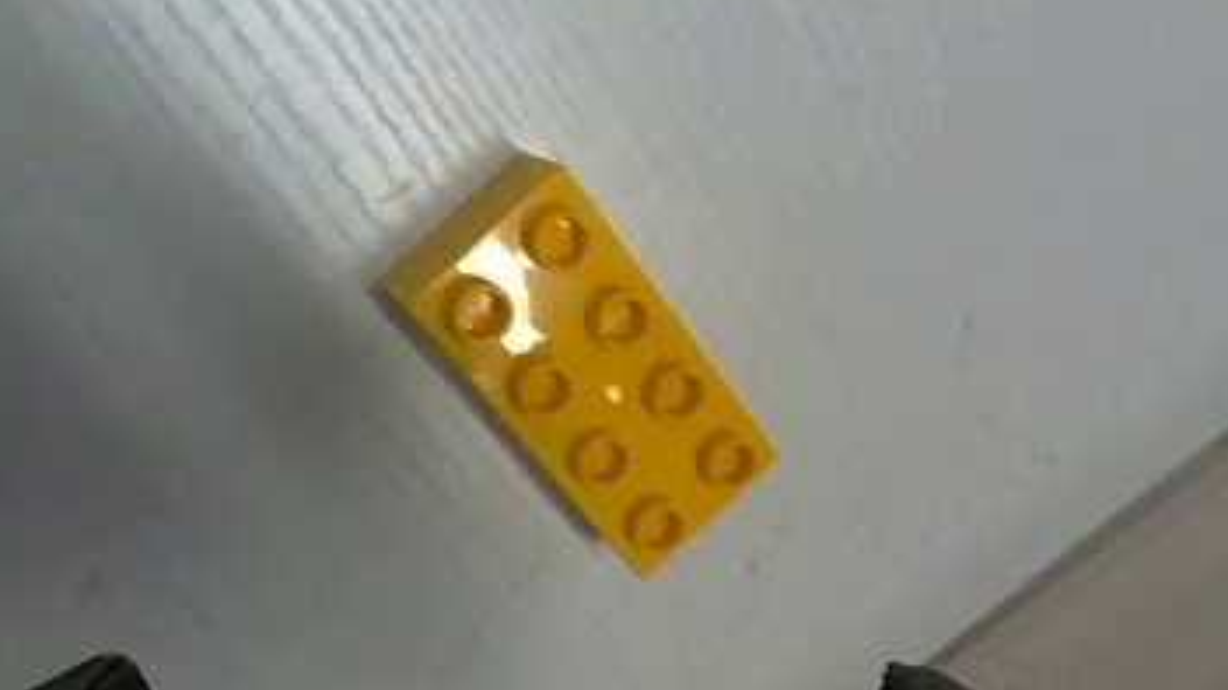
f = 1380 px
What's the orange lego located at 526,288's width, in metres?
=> It measures about 0.032m.
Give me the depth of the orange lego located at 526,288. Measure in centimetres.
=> The camera is 20.7cm from the orange lego located at 526,288.
